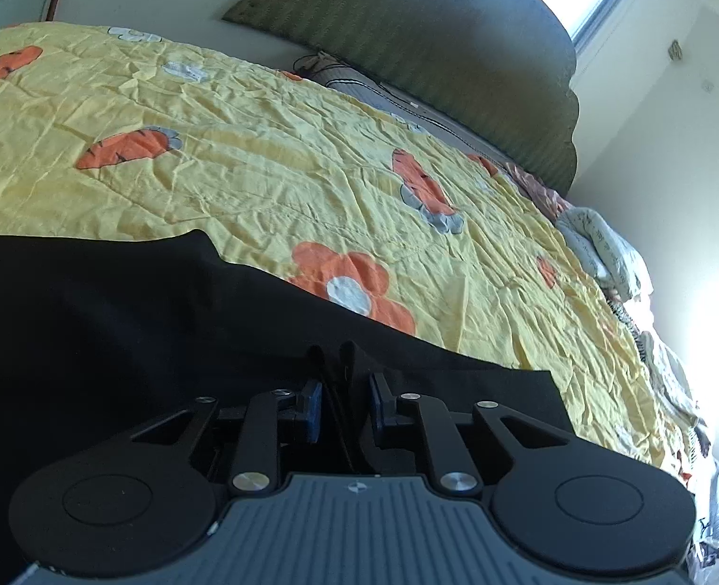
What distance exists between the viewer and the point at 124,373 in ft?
0.384

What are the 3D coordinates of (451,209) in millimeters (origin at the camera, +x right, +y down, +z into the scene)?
(121, -109, 447)

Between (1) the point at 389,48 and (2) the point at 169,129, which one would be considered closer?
(2) the point at 169,129

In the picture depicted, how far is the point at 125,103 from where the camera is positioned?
0.815 feet

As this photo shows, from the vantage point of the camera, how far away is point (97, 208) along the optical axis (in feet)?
0.551

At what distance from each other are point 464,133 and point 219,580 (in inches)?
68.24

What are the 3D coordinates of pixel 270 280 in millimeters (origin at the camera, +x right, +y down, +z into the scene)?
(-48, -6, 188)

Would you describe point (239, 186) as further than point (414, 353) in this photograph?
Yes

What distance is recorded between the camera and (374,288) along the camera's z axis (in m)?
0.259

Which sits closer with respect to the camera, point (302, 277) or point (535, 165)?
point (302, 277)

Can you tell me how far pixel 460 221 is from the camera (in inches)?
16.79

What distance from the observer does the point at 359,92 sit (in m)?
0.888

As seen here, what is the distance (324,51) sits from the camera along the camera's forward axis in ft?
3.660

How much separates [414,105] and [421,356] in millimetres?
1255

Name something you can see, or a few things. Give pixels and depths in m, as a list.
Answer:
- black pants [124, 334]: 0.125 m
- grey pillow [360, 83]: 0.955 m
- green padded headboard [431, 64]: 1.242 m
- yellow quilt [266, 178]: 0.282 m

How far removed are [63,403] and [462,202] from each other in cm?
53.3

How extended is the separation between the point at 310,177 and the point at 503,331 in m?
0.233

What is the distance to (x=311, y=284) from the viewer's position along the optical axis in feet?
0.745
